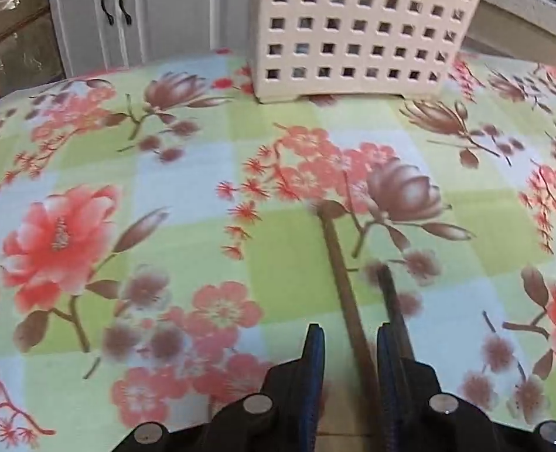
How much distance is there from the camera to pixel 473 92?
269mm

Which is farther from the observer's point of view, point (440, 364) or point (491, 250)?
point (491, 250)

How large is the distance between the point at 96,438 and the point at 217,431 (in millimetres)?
84

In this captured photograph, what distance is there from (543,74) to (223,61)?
37.5 cm

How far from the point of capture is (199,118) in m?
0.222

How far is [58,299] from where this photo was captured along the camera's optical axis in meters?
0.144

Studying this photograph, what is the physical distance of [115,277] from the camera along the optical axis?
15.3 centimetres

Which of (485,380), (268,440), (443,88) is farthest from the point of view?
(443,88)

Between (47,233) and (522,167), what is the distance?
30.4 centimetres

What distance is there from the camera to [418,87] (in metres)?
0.237

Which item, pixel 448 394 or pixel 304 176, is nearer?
pixel 448 394

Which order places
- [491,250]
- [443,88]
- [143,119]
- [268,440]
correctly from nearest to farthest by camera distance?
[268,440] → [491,250] → [143,119] → [443,88]

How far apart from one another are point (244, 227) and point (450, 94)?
0.698ft

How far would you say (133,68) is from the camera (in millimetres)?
268

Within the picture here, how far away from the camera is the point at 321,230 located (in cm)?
17.0

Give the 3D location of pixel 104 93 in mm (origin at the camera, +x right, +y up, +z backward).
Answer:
(-139, 102, -245)

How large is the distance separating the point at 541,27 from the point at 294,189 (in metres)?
0.404

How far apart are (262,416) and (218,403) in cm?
6.0

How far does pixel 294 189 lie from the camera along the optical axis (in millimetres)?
186

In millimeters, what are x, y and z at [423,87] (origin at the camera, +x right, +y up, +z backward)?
(103, 105, -237)

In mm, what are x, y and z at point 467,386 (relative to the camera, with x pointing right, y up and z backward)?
(76, -66, -123)

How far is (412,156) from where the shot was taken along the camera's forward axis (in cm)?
20.7

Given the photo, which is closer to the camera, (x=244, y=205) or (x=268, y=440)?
(x=268, y=440)
